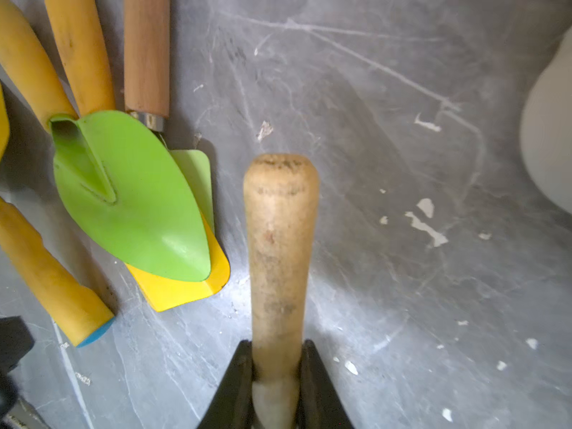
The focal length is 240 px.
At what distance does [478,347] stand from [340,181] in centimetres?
10.9

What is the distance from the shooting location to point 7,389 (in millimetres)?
68

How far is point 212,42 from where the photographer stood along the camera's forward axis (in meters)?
0.141

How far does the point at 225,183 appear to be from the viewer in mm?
147

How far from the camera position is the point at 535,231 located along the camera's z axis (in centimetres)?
12.5

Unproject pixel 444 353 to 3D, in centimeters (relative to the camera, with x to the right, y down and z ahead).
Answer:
(8.5, 7.0, 13.6)

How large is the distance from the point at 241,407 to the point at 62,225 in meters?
0.192

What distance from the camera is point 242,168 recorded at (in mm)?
145

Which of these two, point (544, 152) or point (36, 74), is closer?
point (544, 152)

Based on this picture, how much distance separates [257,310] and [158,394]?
0.517 ft

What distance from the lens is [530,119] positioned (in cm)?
11.1

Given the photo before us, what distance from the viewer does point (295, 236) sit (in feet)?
0.215

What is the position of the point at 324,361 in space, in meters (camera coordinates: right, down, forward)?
(0.023, 0.083, 0.147)

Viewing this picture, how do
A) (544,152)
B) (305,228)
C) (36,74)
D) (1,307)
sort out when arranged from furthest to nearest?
(1,307) → (36,74) → (544,152) → (305,228)

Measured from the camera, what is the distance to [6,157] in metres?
0.171

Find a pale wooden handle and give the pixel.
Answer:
(280,241)

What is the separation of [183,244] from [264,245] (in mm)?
84

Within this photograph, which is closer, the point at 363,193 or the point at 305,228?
the point at 305,228
